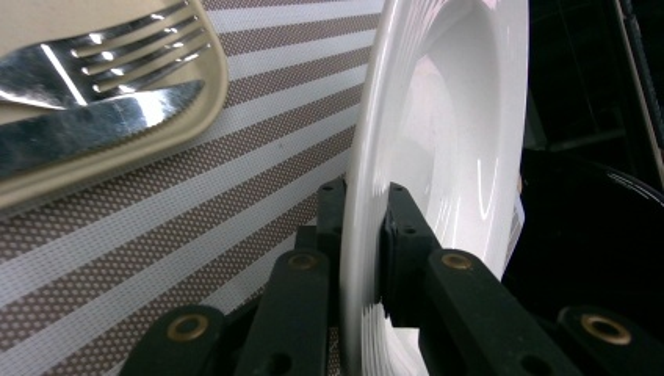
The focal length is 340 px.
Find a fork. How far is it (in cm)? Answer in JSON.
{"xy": [63, 74], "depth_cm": 11.4}
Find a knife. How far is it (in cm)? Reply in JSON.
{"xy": [44, 138], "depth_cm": 10.5}
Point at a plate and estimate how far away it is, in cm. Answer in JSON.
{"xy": [436, 144], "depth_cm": 18.4}
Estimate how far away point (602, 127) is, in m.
1.371
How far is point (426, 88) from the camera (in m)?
0.176
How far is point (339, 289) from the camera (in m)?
0.074
